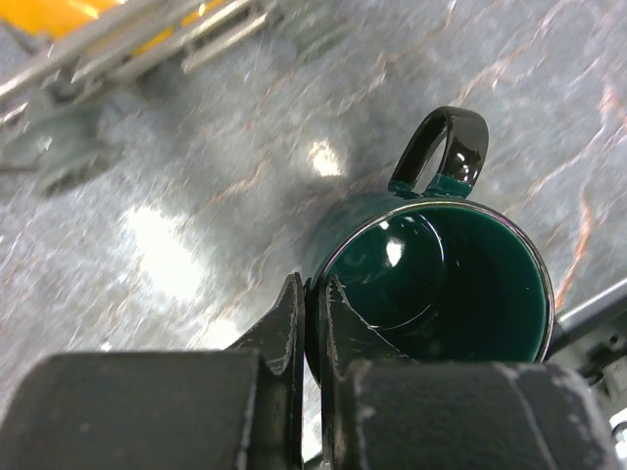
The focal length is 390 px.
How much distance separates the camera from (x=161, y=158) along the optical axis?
0.616ft

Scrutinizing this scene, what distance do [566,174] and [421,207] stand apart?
0.511 feet

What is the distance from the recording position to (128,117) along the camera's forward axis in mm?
182

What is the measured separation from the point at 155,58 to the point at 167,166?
72 mm

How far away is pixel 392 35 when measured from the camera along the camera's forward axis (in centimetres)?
19.4

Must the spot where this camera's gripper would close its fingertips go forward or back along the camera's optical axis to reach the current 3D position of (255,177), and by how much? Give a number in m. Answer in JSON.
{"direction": "forward", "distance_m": 0.048}

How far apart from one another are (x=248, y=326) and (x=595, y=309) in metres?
0.222

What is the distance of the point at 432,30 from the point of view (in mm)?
197

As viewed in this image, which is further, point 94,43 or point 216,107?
point 216,107

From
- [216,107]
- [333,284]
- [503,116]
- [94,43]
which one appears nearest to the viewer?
[94,43]

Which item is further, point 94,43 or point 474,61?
point 474,61

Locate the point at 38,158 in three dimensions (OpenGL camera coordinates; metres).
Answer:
(-0.076, 0.021, -0.103)

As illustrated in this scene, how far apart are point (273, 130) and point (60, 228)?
0.380 feet

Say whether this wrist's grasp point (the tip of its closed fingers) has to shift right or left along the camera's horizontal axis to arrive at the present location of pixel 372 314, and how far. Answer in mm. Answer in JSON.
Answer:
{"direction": "right", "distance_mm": 29}

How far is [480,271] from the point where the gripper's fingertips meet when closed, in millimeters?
73

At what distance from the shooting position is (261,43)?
185 millimetres

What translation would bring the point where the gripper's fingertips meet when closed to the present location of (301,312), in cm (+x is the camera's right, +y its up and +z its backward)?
(-0.3, -0.2, 4.4)

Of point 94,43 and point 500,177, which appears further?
point 500,177

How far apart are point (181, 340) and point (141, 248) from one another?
0.054 m

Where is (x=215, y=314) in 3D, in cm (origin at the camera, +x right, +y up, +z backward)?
(-5.6, -4.3, -20.8)

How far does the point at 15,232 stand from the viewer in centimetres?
18.4

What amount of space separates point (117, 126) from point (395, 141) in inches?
5.48

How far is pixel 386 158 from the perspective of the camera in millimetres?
206

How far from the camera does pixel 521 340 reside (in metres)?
0.144

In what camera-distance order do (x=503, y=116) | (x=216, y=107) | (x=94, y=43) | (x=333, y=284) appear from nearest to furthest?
(x=94, y=43)
(x=333, y=284)
(x=216, y=107)
(x=503, y=116)

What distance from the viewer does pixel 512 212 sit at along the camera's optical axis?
0.225m

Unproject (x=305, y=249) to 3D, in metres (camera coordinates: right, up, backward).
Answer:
(-0.008, -0.007, -0.209)
